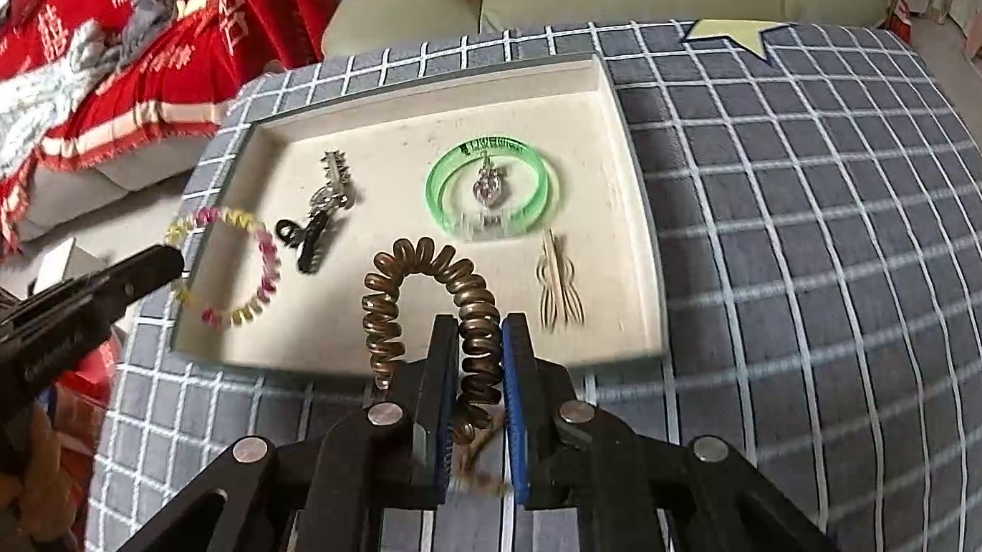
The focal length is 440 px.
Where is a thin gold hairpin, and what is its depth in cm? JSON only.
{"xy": [560, 296], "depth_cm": 22.9}
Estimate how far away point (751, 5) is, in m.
0.497
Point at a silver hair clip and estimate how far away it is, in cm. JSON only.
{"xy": [334, 188], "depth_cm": 30.5}
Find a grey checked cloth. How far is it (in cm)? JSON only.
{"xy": [811, 231], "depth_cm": 21.1}
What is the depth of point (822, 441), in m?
0.147
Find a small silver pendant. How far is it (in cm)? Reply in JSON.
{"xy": [488, 182], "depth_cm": 27.6}
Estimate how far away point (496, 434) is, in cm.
19.8
